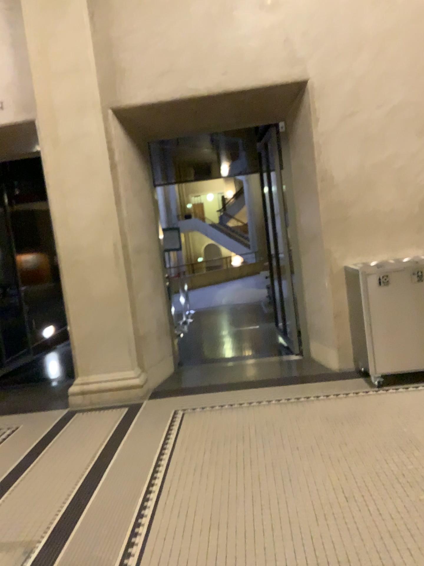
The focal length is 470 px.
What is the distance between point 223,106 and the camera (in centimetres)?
451

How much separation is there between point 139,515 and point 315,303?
2.91m

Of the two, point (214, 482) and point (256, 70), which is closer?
point (214, 482)

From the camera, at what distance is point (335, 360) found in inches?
184

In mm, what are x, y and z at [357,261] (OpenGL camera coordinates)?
(1394, 151, -4488)

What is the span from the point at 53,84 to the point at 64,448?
3.14 metres

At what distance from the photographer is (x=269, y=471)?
2830 mm

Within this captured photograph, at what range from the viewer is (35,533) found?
250 centimetres

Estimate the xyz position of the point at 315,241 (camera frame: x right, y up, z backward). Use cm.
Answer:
(102, 35, -462)

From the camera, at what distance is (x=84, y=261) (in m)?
4.41

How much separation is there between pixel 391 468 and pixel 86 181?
11.1 feet

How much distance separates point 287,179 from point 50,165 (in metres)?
2.37

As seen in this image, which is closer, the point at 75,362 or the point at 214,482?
the point at 214,482

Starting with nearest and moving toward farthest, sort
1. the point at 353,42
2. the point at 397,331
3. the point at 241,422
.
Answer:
the point at 241,422
the point at 397,331
the point at 353,42

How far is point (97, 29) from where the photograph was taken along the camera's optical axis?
14.3ft

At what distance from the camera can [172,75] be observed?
14.4 feet

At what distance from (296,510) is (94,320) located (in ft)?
8.84

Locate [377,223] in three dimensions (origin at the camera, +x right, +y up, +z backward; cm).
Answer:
(156, 50, -441)

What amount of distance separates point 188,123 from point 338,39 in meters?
1.59

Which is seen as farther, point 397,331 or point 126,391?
point 126,391

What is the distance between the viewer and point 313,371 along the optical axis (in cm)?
466

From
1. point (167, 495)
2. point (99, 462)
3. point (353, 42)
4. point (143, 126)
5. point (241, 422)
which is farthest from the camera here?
point (143, 126)

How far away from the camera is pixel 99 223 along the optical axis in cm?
442
